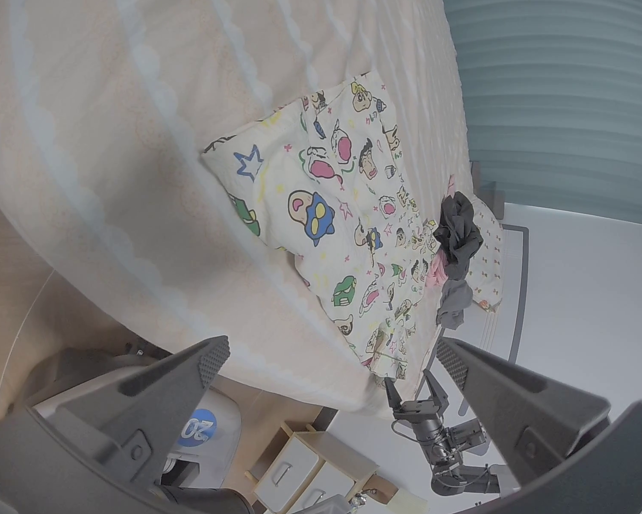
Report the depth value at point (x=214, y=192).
About 6.0 in
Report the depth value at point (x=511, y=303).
About 40.8 in
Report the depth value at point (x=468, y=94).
About 39.8 in
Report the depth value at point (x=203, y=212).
About 5.9 in
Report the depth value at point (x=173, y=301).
About 5.9 in
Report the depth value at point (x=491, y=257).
About 44.7 in
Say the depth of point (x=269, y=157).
About 6.1 in
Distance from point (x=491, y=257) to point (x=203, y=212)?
About 58.7 in
